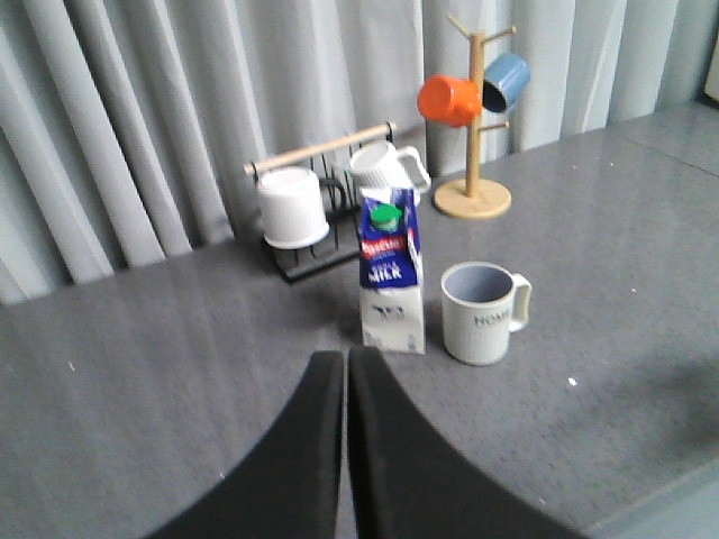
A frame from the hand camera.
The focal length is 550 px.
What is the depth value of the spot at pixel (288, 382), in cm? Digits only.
67.0

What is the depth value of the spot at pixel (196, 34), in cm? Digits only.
81.1

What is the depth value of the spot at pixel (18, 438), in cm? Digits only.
63.7

